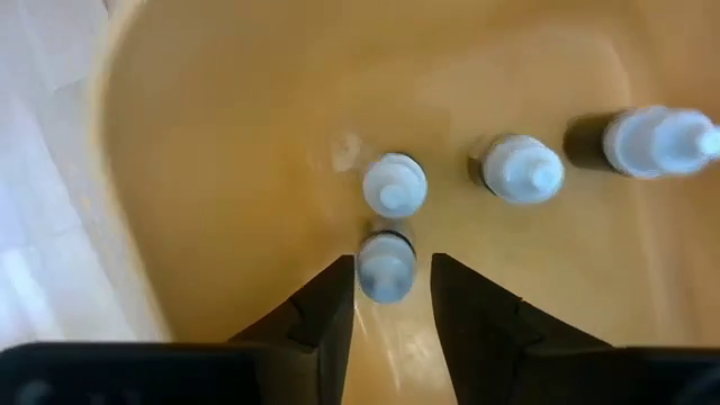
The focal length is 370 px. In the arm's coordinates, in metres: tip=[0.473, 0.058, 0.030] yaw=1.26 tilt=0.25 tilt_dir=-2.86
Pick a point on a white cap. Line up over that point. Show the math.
White cap: at (396, 181)
Where the gripper would land: (397, 270)
Offset right in the picture ≈ 0.001 m
Offset up in the picture ≈ 0.028 m
Picture right, in the arm's axes = (cos(yaw), sin(yaw)) = (cos(1.26), sin(1.26)) = (0.306, 0.952)
Picture up, in the arm's axes = (-sin(yaw), cos(yaw)) = (-0.952, 0.306)
Move = offset right × picture right + offset up × picture up = 0.001 × (0.306, 0.952) + 0.028 × (-0.952, 0.306) = (-0.026, 0.010) m
New position = tip + move = (0.473, 0.058) + (-0.026, 0.010) = (0.447, 0.068) m
Distance to move = √((-0.026)² + 0.010²) = 0.028 m
Already lined up (within 0.02 m)? 0.028 ≥ 0.02, so no
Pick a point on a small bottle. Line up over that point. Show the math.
Small bottle: at (660, 140)
Where the gripper would land: (397, 270)
Offset right in the picture ≈ 0.064 m
Offset up in the picture ≈ 0.037 m
Picture right, in the arm's axes = (cos(yaw), sin(yaw)) = (cos(1.26), sin(1.26)) = (0.306, 0.952)
Picture up, in the arm's axes = (-sin(yaw), cos(yaw)) = (-0.952, 0.306)
Move = offset right × picture right + offset up × picture up = 0.064 × (0.306, 0.952) + 0.037 × (-0.952, 0.306) = (-0.016, 0.072) m
New position = tip + move = (0.473, 0.058) + (-0.016, 0.072) = (0.457, 0.130) m
Distance to move = √((-0.016)² + 0.072²) = 0.074 m
Already lined up (within 0.02 m)? 0.074 ≥ 0.02, so no
